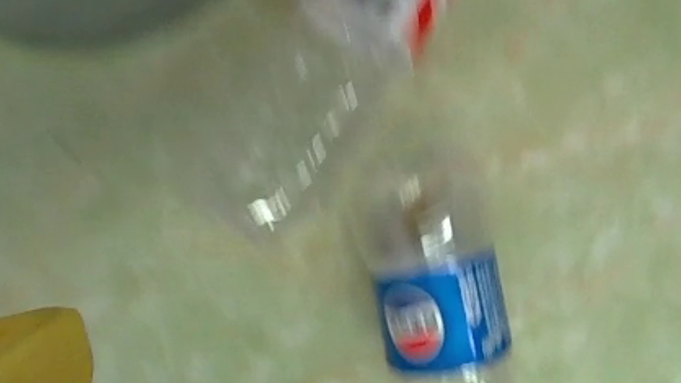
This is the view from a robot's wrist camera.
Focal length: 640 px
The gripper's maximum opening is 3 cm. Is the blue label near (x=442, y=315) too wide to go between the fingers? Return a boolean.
True

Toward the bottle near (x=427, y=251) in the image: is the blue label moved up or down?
Up

